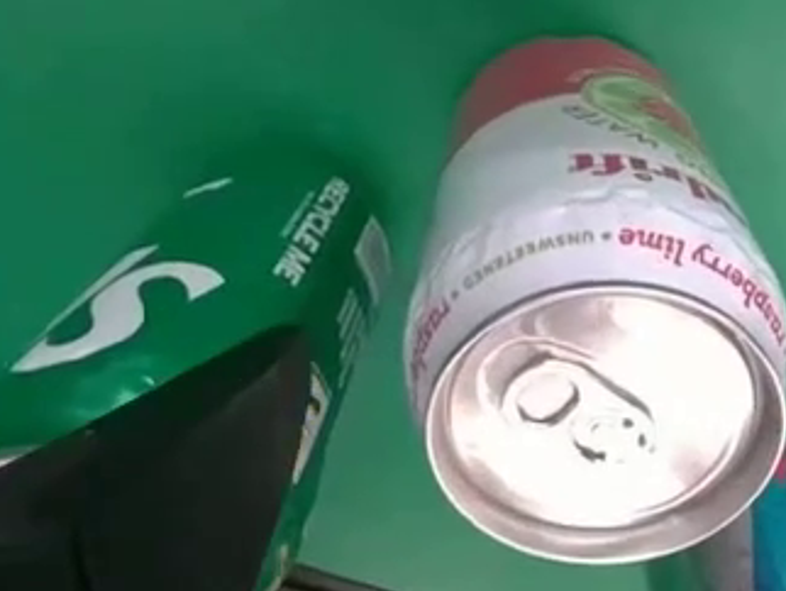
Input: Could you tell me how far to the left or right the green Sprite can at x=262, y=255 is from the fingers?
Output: 0.065 m left
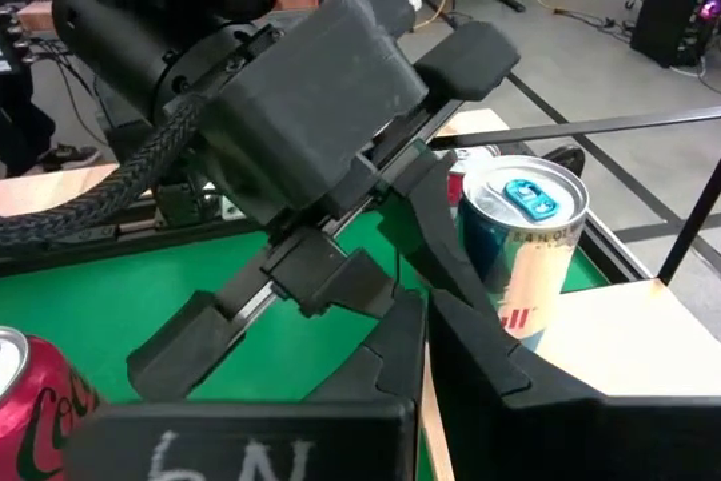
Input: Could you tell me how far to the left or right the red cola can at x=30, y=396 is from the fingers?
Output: 0.169 m left
